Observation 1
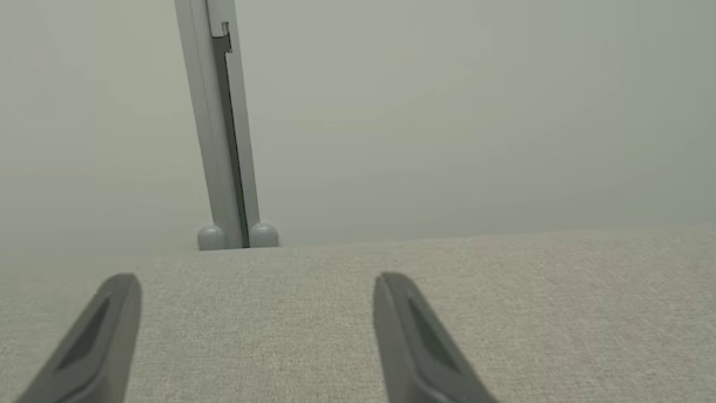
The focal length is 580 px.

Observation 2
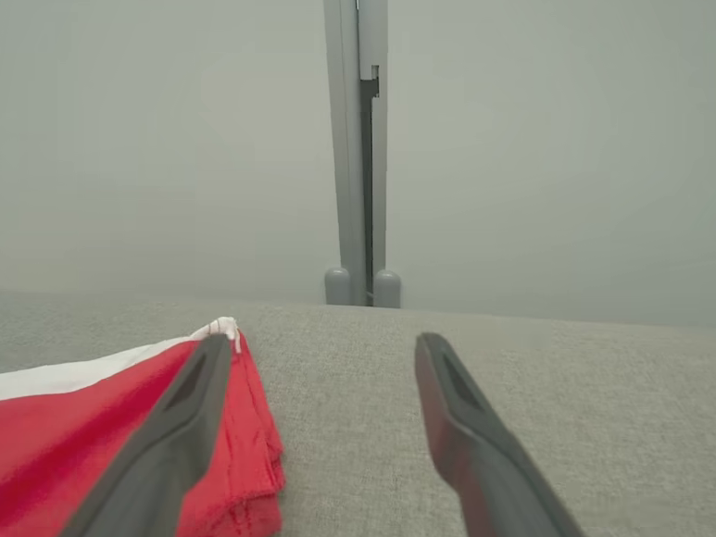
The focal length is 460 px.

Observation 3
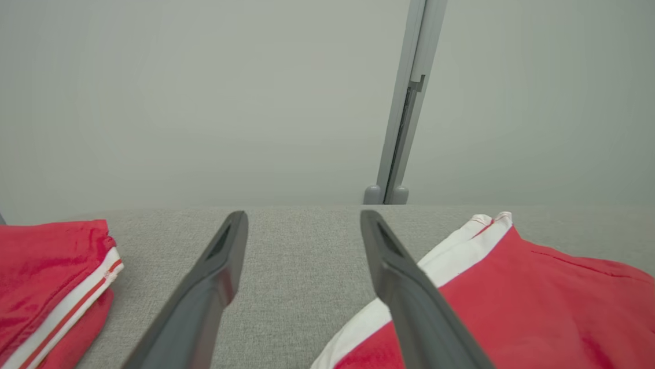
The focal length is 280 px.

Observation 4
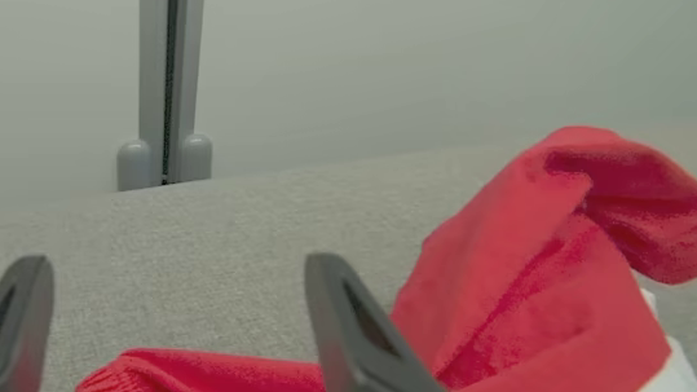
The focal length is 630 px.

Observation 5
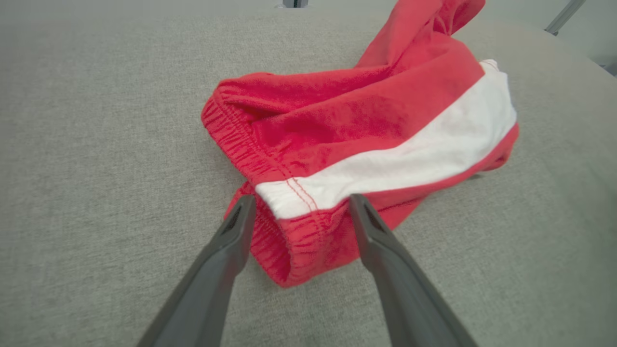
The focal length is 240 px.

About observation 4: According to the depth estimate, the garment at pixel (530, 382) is 7.5 inches from the camera.
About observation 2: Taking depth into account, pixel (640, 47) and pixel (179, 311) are 20.7 inches apart.
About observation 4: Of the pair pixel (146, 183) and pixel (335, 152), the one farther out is pixel (335, 152).
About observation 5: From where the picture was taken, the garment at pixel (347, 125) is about 5.2 inches away.
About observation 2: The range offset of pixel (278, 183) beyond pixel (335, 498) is 17.5 inches.
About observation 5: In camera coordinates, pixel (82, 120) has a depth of 6.2 inches.
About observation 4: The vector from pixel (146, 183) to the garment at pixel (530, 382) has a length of 23.8 inches.
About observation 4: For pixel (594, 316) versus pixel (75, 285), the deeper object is pixel (75, 285).
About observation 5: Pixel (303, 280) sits 4.3 inches from the camera.
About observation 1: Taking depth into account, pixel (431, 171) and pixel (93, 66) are 17.7 inches apart.
